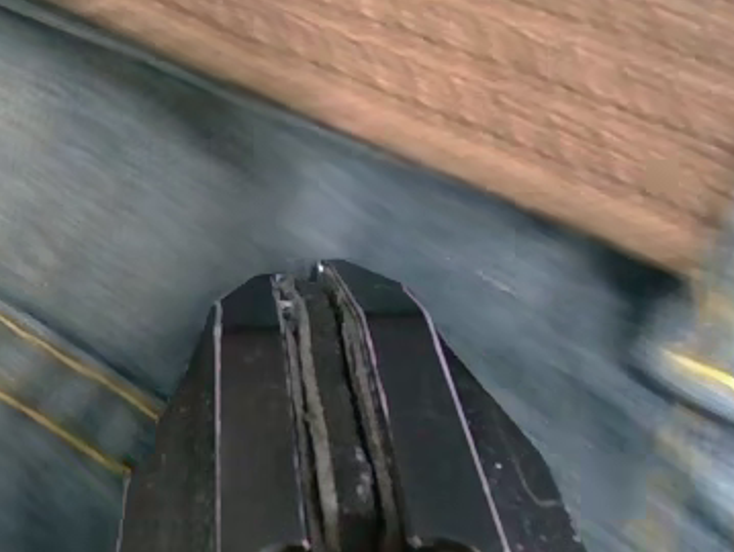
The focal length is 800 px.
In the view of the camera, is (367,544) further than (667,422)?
No

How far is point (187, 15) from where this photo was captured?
0.323ft

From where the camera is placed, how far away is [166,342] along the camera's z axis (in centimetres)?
9.6

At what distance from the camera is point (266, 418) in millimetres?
66

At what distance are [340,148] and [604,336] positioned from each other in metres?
0.037

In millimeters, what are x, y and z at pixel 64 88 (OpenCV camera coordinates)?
(-39, -24, 99)

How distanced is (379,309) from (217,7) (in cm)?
4.7

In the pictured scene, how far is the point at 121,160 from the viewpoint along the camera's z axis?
9.9 cm

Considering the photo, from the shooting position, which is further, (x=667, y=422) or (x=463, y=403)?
(x=667, y=422)

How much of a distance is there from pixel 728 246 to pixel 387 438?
49 mm

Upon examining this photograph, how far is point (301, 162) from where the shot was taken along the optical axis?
99 mm

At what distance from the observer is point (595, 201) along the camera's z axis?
0.315ft

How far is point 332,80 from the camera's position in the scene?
3.82 inches

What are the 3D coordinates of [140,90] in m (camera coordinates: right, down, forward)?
(-0.029, -0.024, 0.099)

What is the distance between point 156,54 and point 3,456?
0.171ft

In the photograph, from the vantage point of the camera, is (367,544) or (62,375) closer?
(367,544)

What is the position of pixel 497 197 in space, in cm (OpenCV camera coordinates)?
(1.5, -0.9, 9.7)

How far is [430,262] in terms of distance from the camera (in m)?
0.096

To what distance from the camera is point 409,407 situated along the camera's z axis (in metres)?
0.068

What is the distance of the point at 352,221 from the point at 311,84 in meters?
0.017
